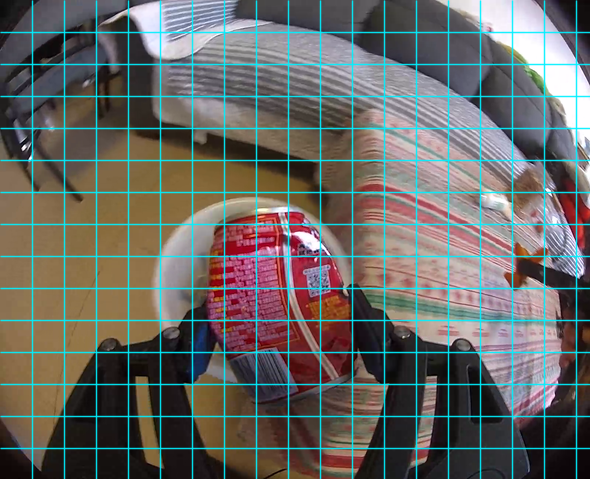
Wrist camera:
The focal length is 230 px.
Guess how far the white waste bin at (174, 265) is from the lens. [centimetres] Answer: The depth is 20.9 cm.
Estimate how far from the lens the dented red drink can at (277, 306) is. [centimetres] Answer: Depth: 8.6 cm.
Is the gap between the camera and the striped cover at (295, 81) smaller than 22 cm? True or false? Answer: False.
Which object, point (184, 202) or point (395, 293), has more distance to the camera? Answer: That would be point (184, 202).
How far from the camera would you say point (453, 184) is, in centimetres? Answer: 31.6 cm from the camera.
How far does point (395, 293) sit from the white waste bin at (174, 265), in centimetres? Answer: Somewhere around 22.1 cm.
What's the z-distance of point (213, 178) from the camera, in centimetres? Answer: About 64.0 cm from the camera.
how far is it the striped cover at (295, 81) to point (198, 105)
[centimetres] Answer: Somewhere around 26.5 cm.
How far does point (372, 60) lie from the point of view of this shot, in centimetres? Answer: 55.9 cm.
